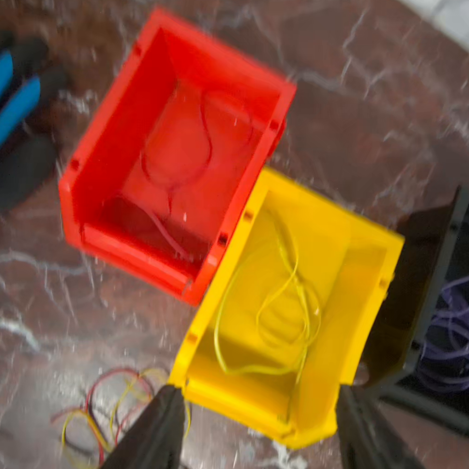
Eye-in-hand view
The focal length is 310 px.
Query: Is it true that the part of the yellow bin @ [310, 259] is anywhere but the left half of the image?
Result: yes
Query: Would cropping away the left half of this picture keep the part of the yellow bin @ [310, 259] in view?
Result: yes
